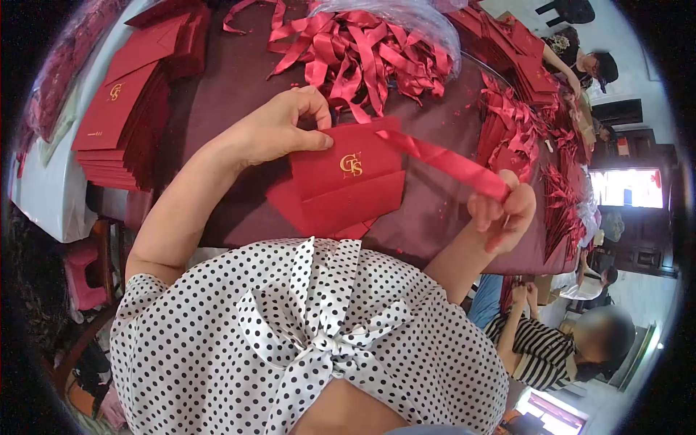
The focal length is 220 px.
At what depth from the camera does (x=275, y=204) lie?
270 mm

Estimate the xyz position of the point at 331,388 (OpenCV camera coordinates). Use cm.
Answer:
(-1.2, 12.2, 12.3)

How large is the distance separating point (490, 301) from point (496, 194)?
87.8 cm

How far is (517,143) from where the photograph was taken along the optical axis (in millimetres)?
334

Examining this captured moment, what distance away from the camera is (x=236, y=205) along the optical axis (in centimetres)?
27.1

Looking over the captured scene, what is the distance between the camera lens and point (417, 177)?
34.5 cm

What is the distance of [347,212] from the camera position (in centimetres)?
28.7

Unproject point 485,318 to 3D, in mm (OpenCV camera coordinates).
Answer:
(594, 440, 746)

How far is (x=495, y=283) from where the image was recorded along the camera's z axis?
2.515 feet

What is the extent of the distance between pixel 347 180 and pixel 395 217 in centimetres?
10.7

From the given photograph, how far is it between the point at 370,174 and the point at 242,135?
6.27 inches

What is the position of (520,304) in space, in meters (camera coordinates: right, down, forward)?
(0.661, 0.337, 0.611)

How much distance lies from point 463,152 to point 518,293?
696 millimetres

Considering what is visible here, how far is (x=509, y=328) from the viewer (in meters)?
0.57

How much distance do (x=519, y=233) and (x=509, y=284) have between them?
0.82m

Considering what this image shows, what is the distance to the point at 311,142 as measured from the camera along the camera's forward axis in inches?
7.78

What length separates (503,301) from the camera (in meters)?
0.74
